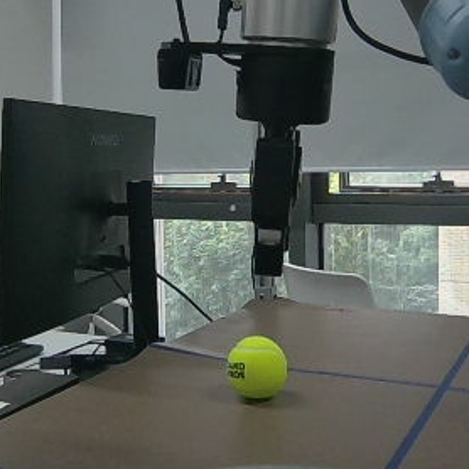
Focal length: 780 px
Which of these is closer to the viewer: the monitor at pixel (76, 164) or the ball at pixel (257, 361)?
The ball

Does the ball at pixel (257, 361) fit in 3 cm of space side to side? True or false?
False

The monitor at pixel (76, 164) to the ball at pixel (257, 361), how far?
About 447 mm

